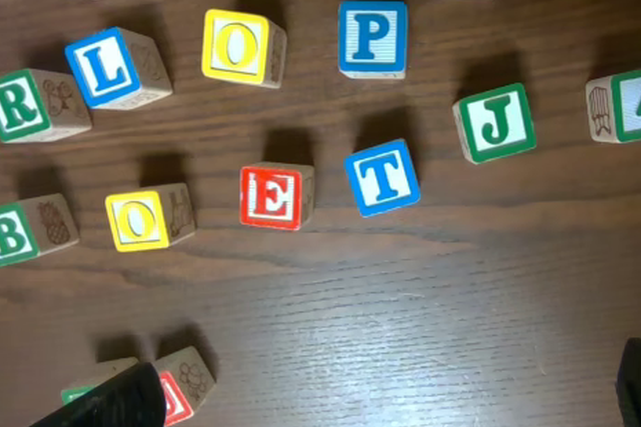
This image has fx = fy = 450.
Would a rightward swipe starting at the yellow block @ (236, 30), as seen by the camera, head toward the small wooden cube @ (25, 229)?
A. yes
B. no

B.

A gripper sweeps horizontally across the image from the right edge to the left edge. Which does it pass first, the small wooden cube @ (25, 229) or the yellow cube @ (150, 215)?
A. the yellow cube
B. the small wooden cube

A.

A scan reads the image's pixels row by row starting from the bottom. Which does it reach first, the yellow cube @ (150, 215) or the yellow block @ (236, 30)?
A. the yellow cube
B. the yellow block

A.

